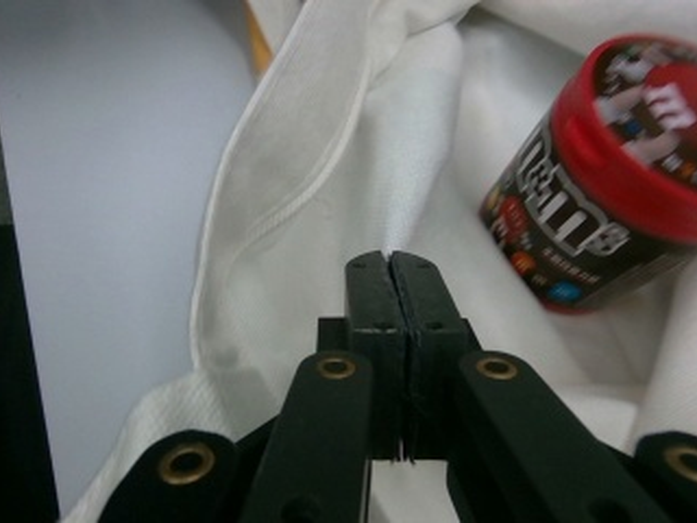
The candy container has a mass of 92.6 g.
Query: What's the camera's distance to the spot at pixel column 543, row 29, in inches?
Result: 9 inches.
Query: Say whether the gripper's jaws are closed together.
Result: Yes, they are closed.
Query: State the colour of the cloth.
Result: The cloth is white.
Query: Depth reading at the can @ column 647, row 173, in inches?
Result: 5 inches.
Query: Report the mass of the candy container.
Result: 92.6 g
Query: I'd like to know which is nearer the camera: the spot at pixel column 506, row 221 or the spot at pixel column 519, row 29.
Result: The spot at pixel column 506, row 221.
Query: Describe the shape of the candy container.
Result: A cylinder
